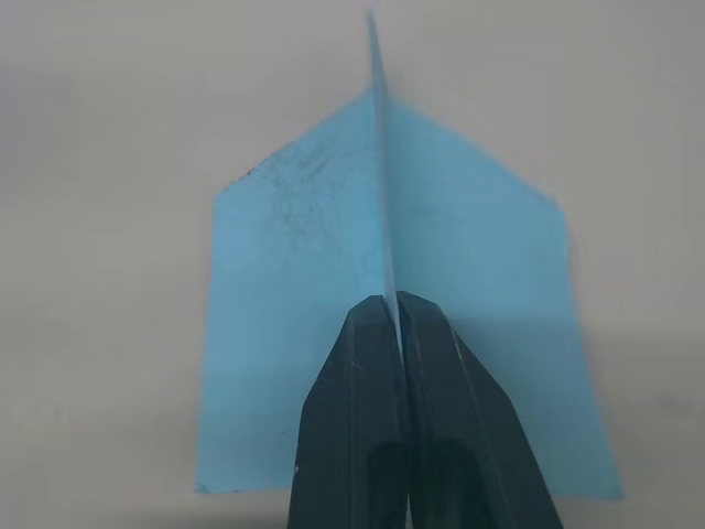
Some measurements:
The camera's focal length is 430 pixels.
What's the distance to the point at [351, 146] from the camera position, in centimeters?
Around 11.7 centimeters.
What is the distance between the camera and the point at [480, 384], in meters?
Around 0.066 meters.
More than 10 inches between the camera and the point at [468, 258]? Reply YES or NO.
NO.
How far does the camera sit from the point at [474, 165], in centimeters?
Around 11.6 centimeters.
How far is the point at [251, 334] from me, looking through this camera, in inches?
Around 4.0 inches.
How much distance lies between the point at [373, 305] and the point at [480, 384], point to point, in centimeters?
Around 2.7 centimeters.
